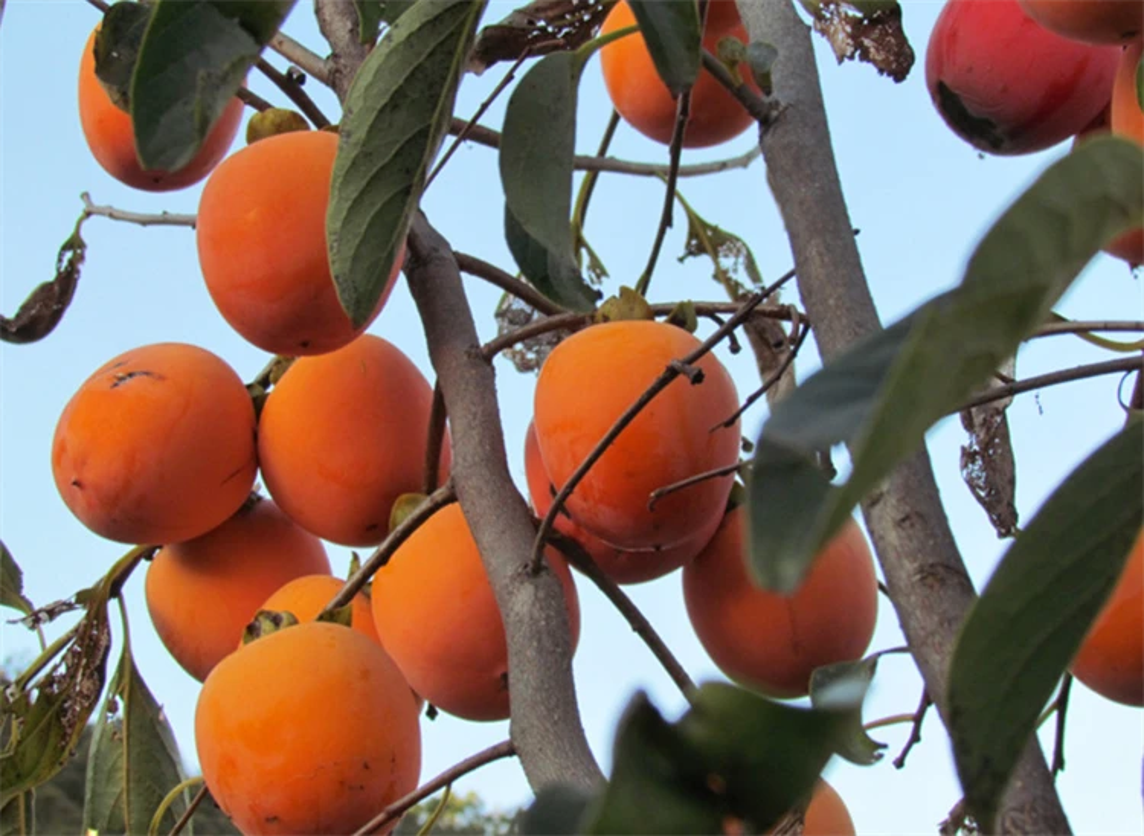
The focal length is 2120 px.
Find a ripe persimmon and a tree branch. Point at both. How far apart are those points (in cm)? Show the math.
Ripe persimmon: at (645, 443), depth ≈ 63.9 cm
Tree branch: at (502, 525), depth ≈ 61.8 cm
Difference across the image ≈ 4.9 cm
Depth difference = 63.9 − 61.8 = 2.1 cm
Distance = √(difference across the image² + depth difference²) = √(4.9² + 2.1²) = 5.3 cm
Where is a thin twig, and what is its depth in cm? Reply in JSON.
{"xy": [613, 163], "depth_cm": 84.3}
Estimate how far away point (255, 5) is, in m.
0.49
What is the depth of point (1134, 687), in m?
0.63
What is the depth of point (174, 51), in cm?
48.7
